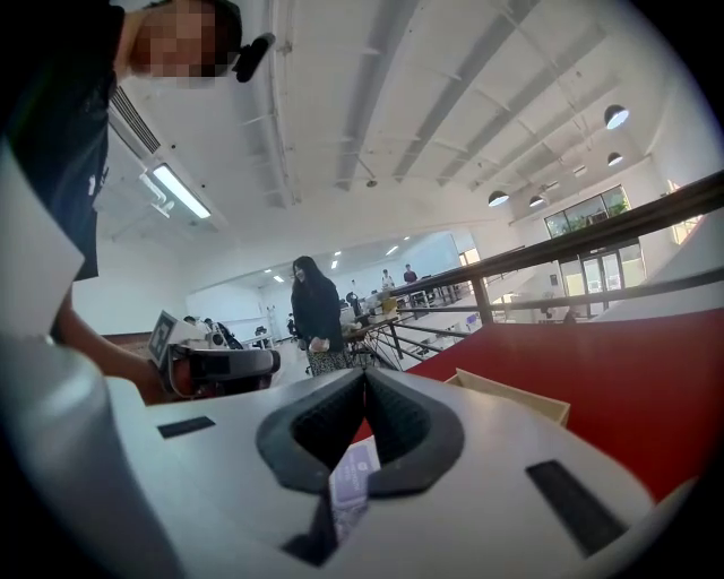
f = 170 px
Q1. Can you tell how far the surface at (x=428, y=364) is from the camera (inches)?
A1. 22.4

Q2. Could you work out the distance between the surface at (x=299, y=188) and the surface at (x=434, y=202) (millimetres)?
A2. 3837

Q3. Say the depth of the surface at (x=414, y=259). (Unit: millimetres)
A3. 5463

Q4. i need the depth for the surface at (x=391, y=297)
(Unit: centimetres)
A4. 174.8

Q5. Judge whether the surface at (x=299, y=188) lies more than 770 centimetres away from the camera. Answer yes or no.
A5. No.

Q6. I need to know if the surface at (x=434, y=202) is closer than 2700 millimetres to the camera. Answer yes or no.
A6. No.

